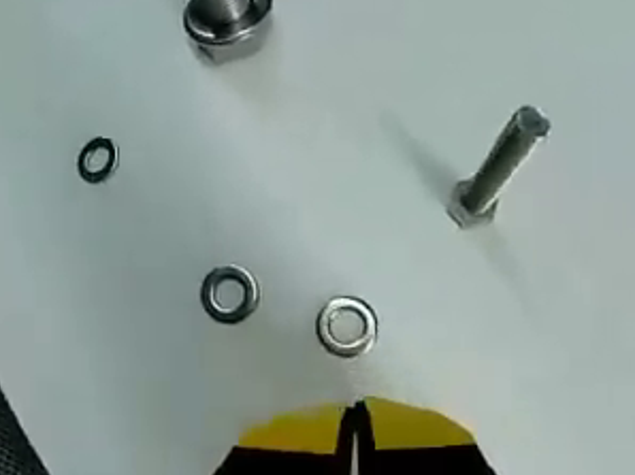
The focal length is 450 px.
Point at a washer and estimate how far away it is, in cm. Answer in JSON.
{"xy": [342, 307], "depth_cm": 14.2}
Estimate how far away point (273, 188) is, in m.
0.156
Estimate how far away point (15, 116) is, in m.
0.173
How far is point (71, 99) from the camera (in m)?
0.173
